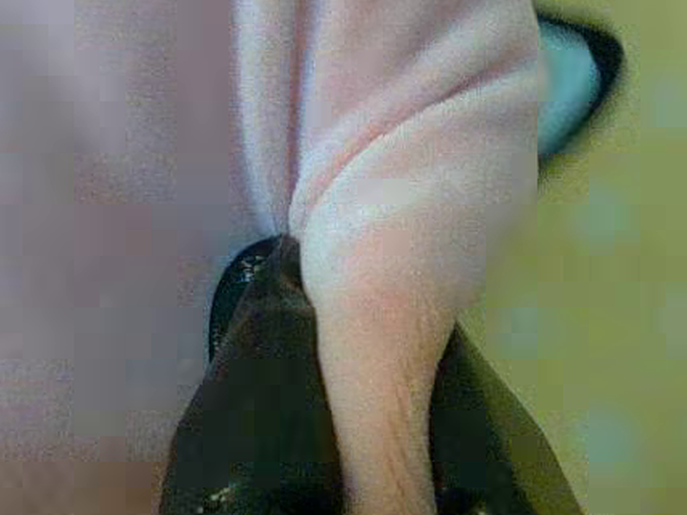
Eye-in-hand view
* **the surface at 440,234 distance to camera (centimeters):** 7.5
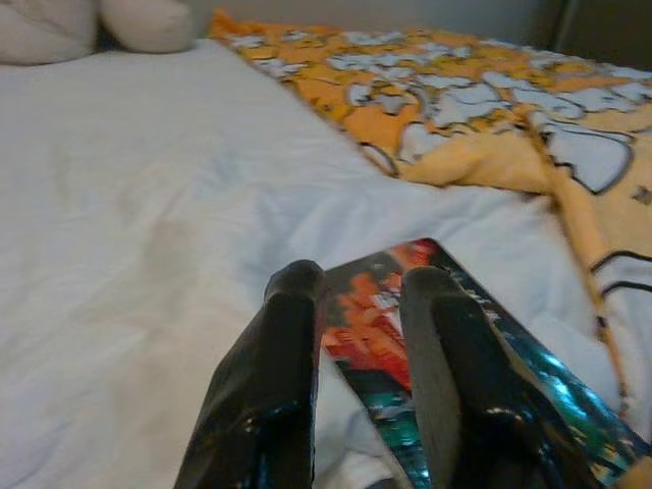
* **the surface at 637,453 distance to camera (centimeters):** 23.8
